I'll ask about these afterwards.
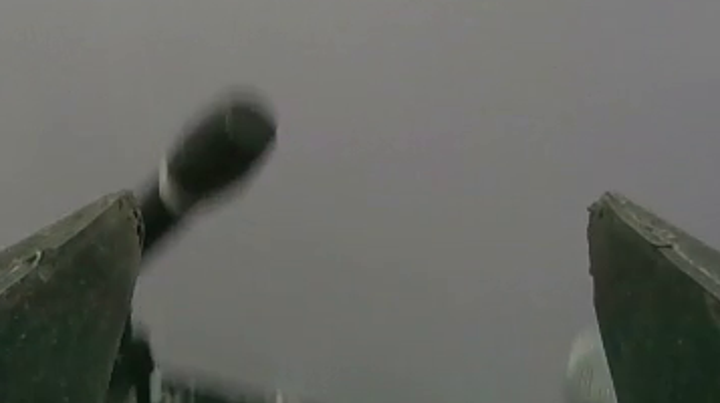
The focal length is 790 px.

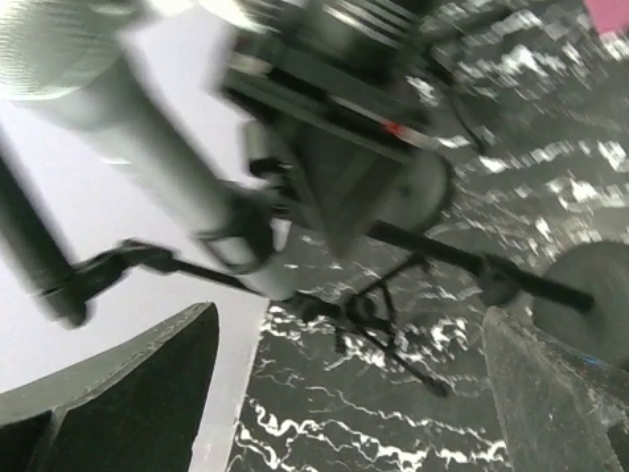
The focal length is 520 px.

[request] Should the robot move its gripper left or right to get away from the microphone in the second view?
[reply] right
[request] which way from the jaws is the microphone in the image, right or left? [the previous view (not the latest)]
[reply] left
